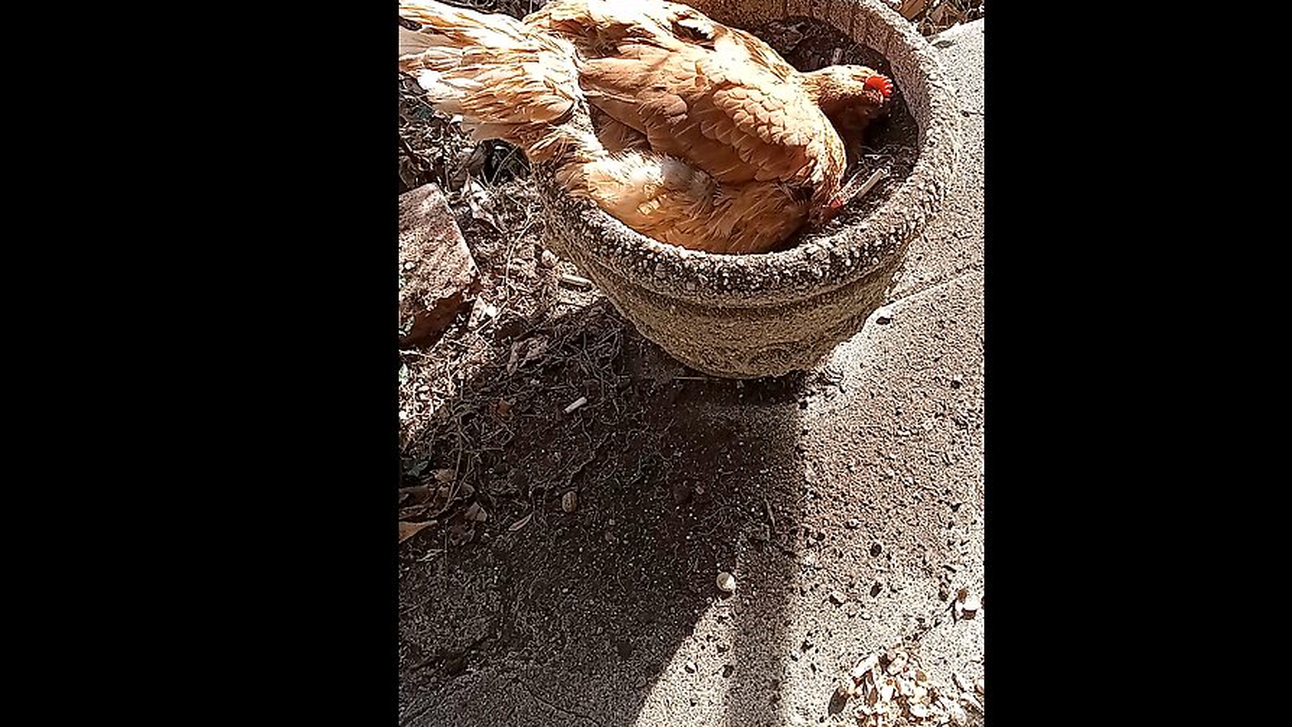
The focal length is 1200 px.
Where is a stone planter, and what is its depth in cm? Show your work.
Pixel: (784, 281)
Opposite edges: (679, 359), (890, 10)
Apparent size = √((890 - 679)² + (359 - 10)²) = 408 px
Physical size ≈ 35.7 cm
Depth = focal length · physical size / apparent size = 1200 · 35.7 / 408 = 105.0 cm
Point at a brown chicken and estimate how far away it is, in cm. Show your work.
Pixel: (656, 113)
Opposite edges: (401, 39), (844, 168)
Apparent size = √((844 - 401)² + (168 - 39)²) = 461 px
Physical size ≈ 41.1 cm
Depth = focal length · physical size / apparent size = 1200 · 41.1 / 461 = 107.0 cm
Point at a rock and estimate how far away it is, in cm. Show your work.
Pixel: (432, 266)
Opposite edges: (428, 185), (432, 340)
Apparent size = √((432 - 428)² + (340 - 185)²) = 155 px
Physical size ≈ 17.8 cm
Depth = focal length · physical size / apparent size = 1200 · 17.8 / 155 = 137.8 cm
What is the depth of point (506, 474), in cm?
128.3
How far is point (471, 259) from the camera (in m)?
1.401
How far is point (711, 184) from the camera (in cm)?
108.0
